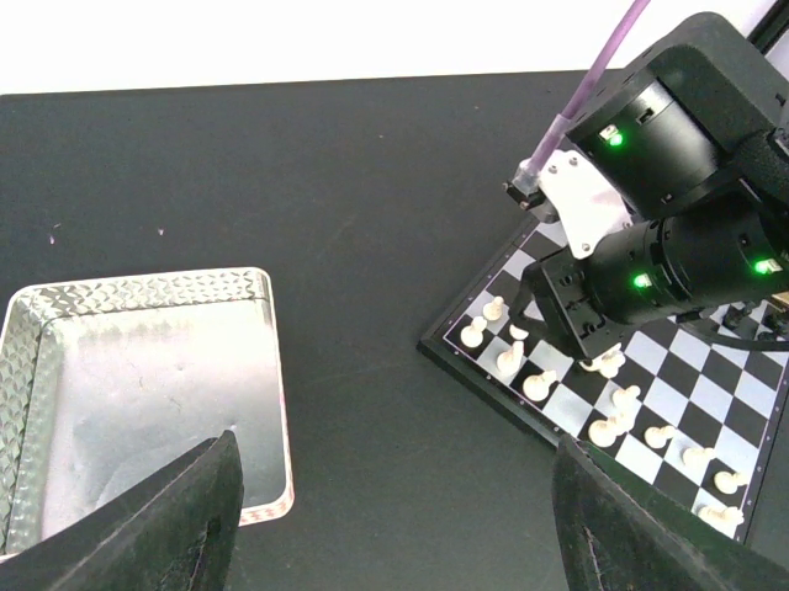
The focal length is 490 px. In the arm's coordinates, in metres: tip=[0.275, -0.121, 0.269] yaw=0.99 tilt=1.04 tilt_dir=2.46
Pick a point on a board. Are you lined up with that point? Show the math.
Board: pixel (721, 394)
Going straight down, the gripper lands at: (333, 567)
Error right in the picture ≈ 0.316 m
Error up in the picture ≈ 0.133 m
Picture right, in the arm's axes = (cos(yaw), sin(yaw)) = (cos(0.99), sin(0.99)) = (0.549, 0.836)
Picture up, in the arm's axes = (-sin(yaw), cos(yaw)) = (-0.836, 0.549)
Move = error right × picture right + error up × picture up = 0.316 × (0.549, 0.836) + 0.133 × (-0.836, 0.549) = (0.062, 0.337) m
Goal = tip + move = (0.275, -0.121) + (0.062, 0.337) = (0.337, 0.216) m
Length of the move = √(0.062² + 0.337²) = 0.343 m
Lined up (within 0.02 m)? 0.343 ≥ 0.02, so no
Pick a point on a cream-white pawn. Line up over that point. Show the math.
Cream-white pawn: pixel (472, 335)
Going straight down, the gripper lands at: (333, 567)
Error right in the picture ≈ 0.097 m
Error up in the picture ≈ 0.167 m
Picture right, in the arm's axes = (cos(yaw), sin(yaw)) = (cos(0.99), sin(0.99)) = (0.549, 0.836)
Picture up, in the arm's axes = (-sin(yaw), cos(yaw)) = (-0.836, 0.549)
Move = error right × picture right + error up × picture up = 0.097 × (0.549, 0.836) + 0.167 × (-0.836, 0.549) = (-0.086, 0.173) m
Goal = tip + move = (0.275, -0.121) + (-0.086, 0.173) = (0.189, 0.052) m
Length of the move = √((-0.086)² + 0.173²) = 0.193 m
Lined up before the move (within 0.02 m)? 0.193 ≥ 0.02, so no
